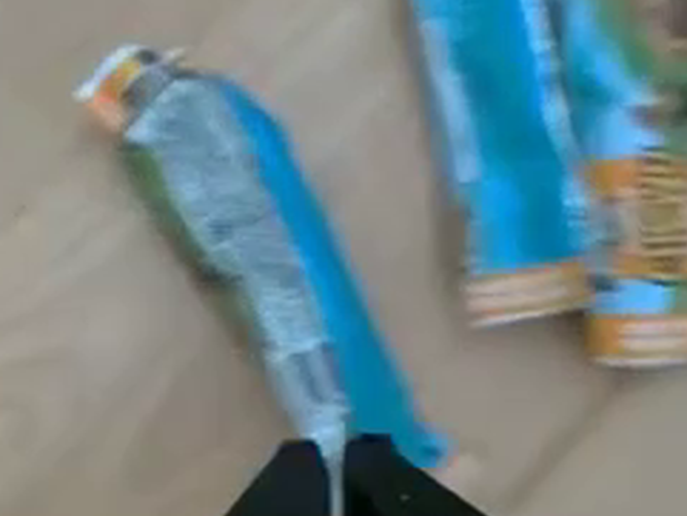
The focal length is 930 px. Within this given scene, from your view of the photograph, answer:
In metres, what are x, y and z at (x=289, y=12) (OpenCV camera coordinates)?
(-0.016, -0.068, 0.260)

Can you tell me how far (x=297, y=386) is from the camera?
22.5 cm

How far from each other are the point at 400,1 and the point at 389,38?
0.037 ft

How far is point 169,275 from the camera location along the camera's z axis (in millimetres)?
244

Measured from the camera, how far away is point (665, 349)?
0.823 ft

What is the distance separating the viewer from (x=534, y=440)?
256 millimetres

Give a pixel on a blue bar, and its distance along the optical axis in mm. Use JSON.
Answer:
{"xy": [260, 258], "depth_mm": 227}

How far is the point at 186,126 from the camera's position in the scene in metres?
0.228

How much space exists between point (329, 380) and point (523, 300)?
55 millimetres

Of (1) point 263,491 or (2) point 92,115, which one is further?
(2) point 92,115

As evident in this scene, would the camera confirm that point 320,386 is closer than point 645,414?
Yes

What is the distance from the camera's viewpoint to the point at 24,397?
0.763 ft

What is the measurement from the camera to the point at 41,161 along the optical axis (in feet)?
0.792

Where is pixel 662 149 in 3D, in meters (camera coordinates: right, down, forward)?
(0.081, -0.027, 0.249)

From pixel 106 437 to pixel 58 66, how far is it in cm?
10.1

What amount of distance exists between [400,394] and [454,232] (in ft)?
0.164

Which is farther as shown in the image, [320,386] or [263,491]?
[320,386]

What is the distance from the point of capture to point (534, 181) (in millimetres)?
240
